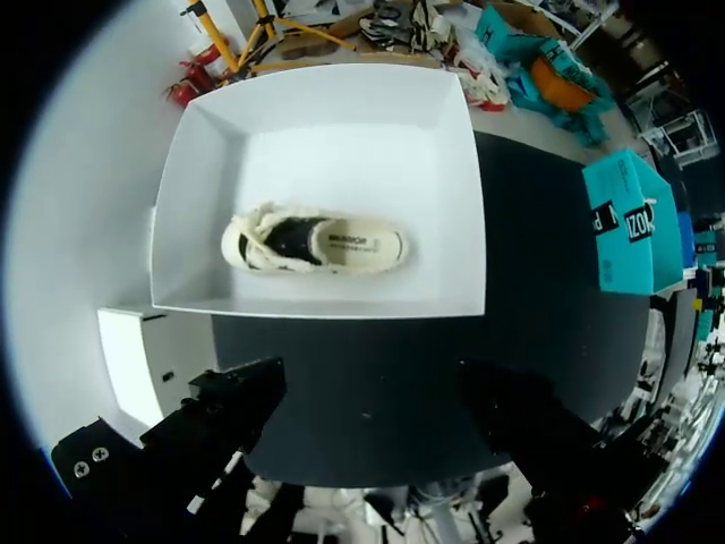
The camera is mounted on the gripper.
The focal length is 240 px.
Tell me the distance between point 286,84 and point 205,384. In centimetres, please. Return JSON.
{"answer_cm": 33.7}
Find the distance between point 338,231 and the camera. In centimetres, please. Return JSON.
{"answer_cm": 31.9}
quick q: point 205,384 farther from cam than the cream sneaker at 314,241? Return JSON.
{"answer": false}
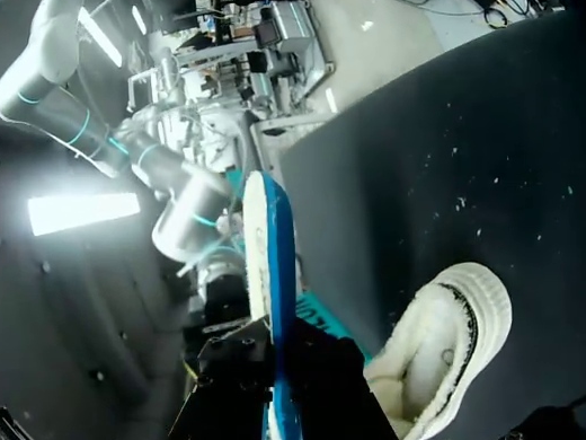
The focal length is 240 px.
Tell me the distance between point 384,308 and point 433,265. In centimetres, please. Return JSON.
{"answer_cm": 12.7}
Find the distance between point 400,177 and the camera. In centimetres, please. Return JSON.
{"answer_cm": 20.5}
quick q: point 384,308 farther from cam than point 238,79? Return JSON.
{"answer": false}
